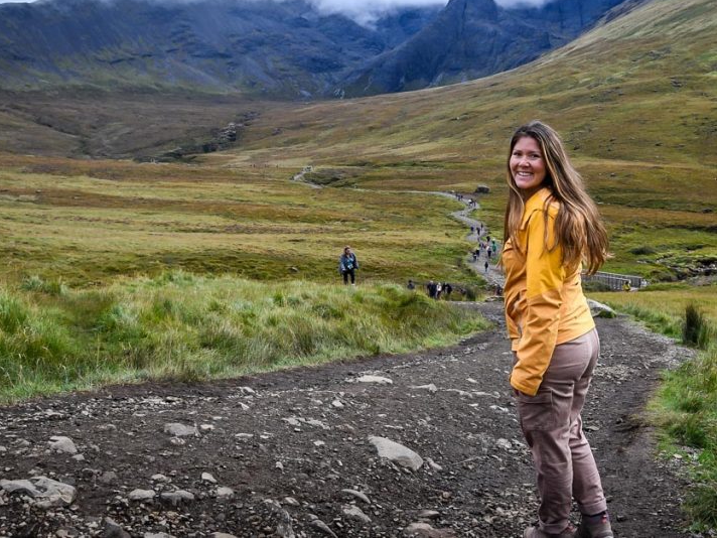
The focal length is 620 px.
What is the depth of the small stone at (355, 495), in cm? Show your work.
Opposite edges: (343, 489), (371, 502)
Actual size: about 27.1 cm
Size in pixels = sqrt((371 - 343)^2 + (502 - 489)^2) = 31 px
Depth = focal length * actual size / size in pixels = 620 * 27.1 / 31 = 542.0 cm
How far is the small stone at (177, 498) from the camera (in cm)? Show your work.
Opposite edges: (160, 500), (194, 494)
Actual size: about 25.9 cm
Size in pixels = sqrt((194 - 160)^2 + (500 - 494)^2) = 35 px
Depth = focal length * actual size / size in pixels = 620 * 25.9 / 35 = 458.8 cm
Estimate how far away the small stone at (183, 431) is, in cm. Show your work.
Opposite edges: (163, 428), (199, 432)
Actual size: about 35.8 cm
Size in pixels = sqrt((199 - 163)^2 + (432 - 428)^2) = 36 px
Depth = focal length * actual size / size in pixels = 620 * 35.8 / 36 = 616.6 cm
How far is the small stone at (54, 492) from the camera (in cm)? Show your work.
Opposite edges: (36, 488), (75, 488)
Actual size: about 28.6 cm
Size in pixels = 75 - 36 = 39 px
Depth = focal length * actual size / size in pixels = 620 * 28.6 / 39 = 454.7 cm
